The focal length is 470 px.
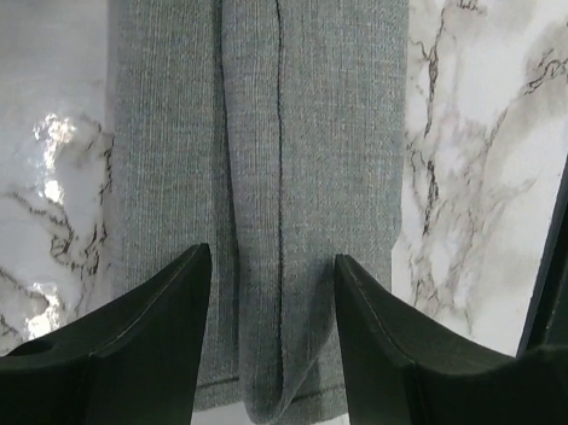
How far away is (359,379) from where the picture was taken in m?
0.096

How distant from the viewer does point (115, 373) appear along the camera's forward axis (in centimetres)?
7.2

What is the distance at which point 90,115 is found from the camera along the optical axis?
0.148 metres

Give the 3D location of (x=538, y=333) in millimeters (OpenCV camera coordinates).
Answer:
(124, 59, 227)

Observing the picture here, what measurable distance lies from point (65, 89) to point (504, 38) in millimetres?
165

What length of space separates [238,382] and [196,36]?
0.371 feet

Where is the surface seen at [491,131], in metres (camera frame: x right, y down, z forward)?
(0.086, -0.034, 0.195)

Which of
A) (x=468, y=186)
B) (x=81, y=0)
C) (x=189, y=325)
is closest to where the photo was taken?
(x=189, y=325)

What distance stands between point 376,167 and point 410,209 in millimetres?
40

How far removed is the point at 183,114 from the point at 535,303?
0.606 feet

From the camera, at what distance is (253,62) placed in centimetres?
14.0

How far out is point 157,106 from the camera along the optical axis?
142 mm

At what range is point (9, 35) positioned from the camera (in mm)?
137

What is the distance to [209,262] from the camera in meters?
0.150

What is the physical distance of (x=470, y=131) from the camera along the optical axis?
0.629 ft

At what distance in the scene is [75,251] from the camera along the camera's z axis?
6.09 inches

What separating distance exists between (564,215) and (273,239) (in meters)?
0.152

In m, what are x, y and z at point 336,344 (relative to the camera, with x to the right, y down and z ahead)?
(0.017, 0.044, 0.156)

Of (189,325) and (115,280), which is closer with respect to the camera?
(189,325)

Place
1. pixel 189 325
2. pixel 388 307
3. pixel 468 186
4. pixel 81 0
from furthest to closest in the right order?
1. pixel 468 186
2. pixel 81 0
3. pixel 189 325
4. pixel 388 307

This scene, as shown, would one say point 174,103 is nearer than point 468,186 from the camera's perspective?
Yes

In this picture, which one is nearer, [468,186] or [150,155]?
[150,155]

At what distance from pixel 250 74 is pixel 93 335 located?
0.089 m
